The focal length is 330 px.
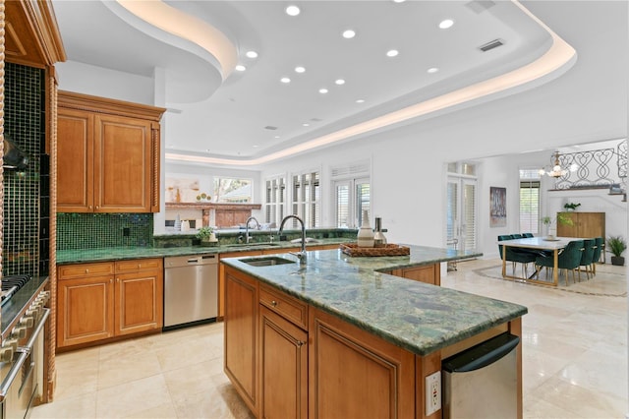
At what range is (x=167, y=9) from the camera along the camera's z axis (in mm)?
3203

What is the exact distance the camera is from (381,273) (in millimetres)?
2137

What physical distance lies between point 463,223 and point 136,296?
7.16m

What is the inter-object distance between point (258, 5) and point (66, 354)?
368 cm

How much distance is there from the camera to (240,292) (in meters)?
2.24

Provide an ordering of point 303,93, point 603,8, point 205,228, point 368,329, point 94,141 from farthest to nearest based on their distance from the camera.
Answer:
point 303,93
point 205,228
point 94,141
point 603,8
point 368,329

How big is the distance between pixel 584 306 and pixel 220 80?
18.7ft

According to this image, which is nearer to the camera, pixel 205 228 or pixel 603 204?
pixel 205 228

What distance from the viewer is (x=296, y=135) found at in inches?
335

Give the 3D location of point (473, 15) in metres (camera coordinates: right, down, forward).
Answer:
(1.54, -1.89, 3.24)

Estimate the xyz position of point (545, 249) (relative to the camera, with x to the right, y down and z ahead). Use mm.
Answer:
(4066, 699, 5859)

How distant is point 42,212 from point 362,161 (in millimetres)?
6347

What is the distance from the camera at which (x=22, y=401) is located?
1729 mm

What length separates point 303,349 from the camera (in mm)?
1584

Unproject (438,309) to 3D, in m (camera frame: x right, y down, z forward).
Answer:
(0.53, 0.43, 1.42)

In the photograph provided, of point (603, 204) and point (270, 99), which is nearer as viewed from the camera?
point (270, 99)

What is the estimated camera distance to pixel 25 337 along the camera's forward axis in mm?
1668

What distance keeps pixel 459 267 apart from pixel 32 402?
294 inches

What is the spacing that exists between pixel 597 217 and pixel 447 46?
761 cm

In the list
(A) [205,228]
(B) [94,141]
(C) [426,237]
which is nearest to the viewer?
(B) [94,141]

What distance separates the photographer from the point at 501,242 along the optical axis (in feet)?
21.5

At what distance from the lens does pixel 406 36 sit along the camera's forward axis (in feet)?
11.9

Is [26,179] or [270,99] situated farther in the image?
[270,99]
